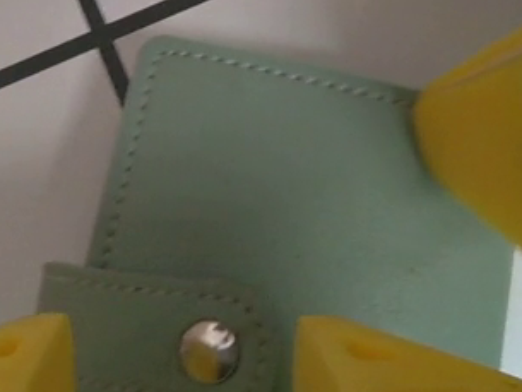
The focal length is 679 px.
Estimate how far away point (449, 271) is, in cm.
12.2
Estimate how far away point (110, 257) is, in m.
0.127
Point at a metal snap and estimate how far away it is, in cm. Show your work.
Location: (211, 350)
Edges: (209, 321), (209, 384)
Apparent size = 384 - 321 = 63 px
Physical size ~ 1.0 cm
Distance = focal length * physical size / apparent size = 679 * 1.0 / 63 = 10.8 cm
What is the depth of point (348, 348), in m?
0.080
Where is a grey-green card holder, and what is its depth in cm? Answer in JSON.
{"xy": [313, 182], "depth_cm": 12.6}
